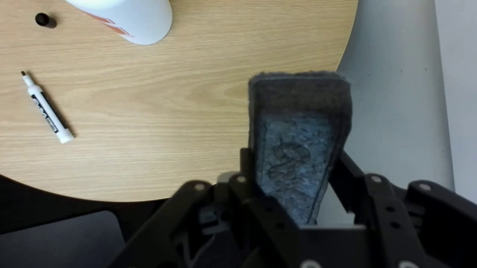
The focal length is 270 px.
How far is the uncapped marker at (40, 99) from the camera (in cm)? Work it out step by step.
True span ≈ 12.3 cm
Edge pixels: (22, 71), (68, 142)
Span in pixels = √((68 − 22)² + (142 − 71)²) = 85 px
Distance = focal length × true span / span in pixels = 270 × 12.3 / 85 = 39.1 cm
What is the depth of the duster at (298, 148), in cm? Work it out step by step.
True span ≈ 4.4 cm
Edge pixels: (251, 149), (342, 148)
Span in pixels = √((342 − 251)² + (149 − 148)²) = 91 px
Distance = focal length × true span / span in pixels = 270 × 4.4 / 91 = 13.1 cm
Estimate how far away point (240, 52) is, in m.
0.449
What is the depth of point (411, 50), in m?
0.431
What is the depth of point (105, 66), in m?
0.426
